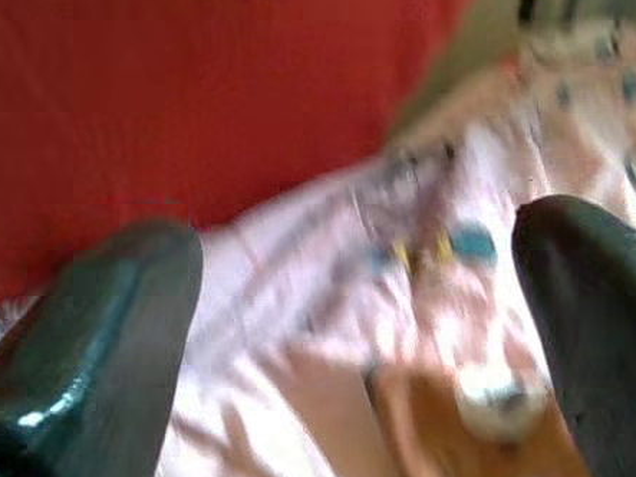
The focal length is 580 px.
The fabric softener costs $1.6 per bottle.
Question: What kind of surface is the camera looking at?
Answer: It seems to be looking at a rumpled, pale pink fabric with a printed pattern.

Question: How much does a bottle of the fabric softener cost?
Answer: A bottle of the fabric softener costs $1.6.

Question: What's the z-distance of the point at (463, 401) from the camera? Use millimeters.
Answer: approx. 369 mm

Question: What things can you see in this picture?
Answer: Patterned fabric, a red surface, dark gripper fingers

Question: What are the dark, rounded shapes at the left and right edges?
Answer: They look like the fingers of the gripper.

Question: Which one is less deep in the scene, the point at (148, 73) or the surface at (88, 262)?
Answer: the surface at (88, 262)

